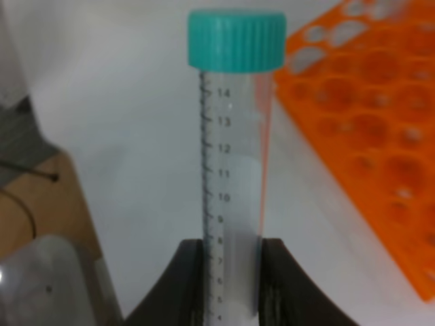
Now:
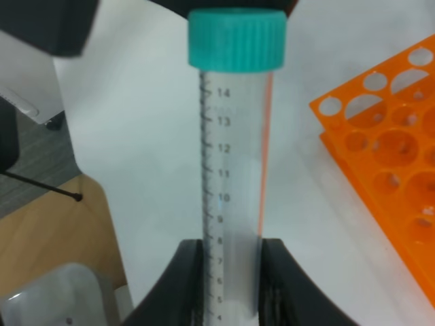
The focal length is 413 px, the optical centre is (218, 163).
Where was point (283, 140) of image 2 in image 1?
hidden
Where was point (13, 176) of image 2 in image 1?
out of view
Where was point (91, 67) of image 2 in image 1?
[51, 37]
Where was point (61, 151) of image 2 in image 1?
[34, 132]
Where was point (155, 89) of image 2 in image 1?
[115, 55]
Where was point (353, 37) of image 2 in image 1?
out of view
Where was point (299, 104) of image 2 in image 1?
hidden
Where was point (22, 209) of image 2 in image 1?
out of view
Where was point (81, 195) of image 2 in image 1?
[57, 175]
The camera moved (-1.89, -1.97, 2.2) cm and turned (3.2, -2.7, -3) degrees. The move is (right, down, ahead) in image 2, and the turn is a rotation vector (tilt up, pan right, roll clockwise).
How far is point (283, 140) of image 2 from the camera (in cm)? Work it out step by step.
Same point in image 1: hidden, so can't triangulate
Depth ≈ 38.5 cm
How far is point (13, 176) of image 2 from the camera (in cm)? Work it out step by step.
Same point in image 1: out of view, so can't triangulate
Depth ≈ 162.8 cm
